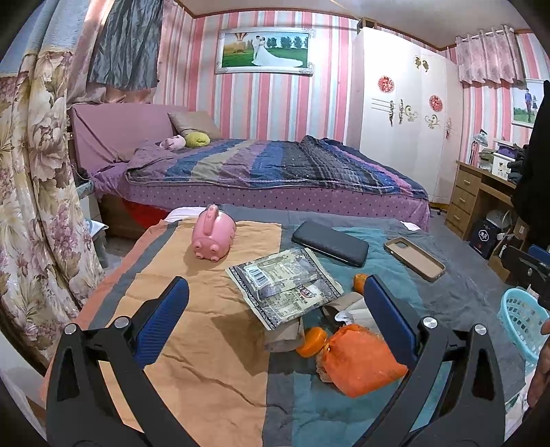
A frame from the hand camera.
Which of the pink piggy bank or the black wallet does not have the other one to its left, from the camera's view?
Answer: the pink piggy bank
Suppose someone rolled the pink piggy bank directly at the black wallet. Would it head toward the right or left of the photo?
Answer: right
